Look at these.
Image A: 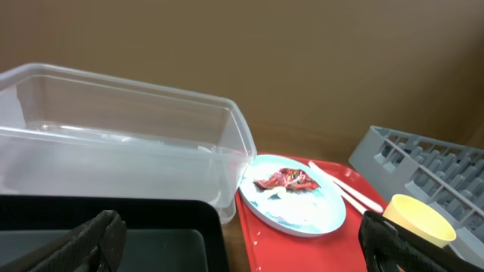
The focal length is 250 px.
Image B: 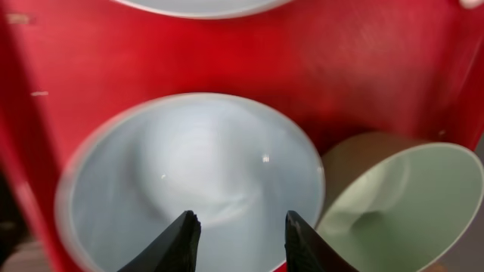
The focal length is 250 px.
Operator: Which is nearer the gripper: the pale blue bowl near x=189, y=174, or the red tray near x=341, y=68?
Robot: pale blue bowl
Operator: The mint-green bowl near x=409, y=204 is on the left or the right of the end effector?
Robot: right
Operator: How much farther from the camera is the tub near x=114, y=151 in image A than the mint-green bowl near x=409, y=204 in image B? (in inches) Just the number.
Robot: 2.3
